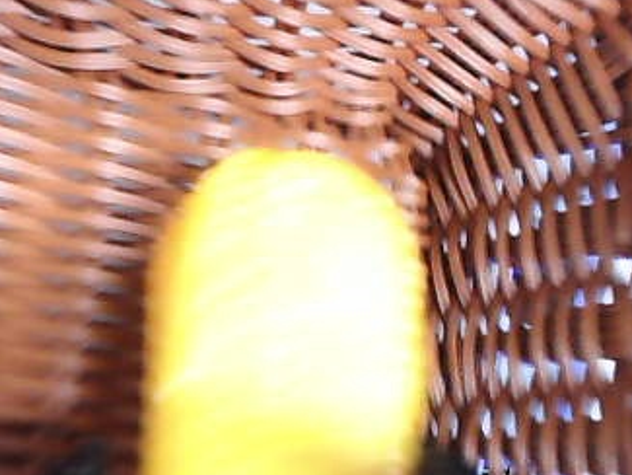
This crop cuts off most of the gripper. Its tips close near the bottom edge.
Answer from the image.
Where does the corn cob at column 275, row 425 sit laterally compared with the fingertips? In centimetres, please. Right: 0.2 centimetres
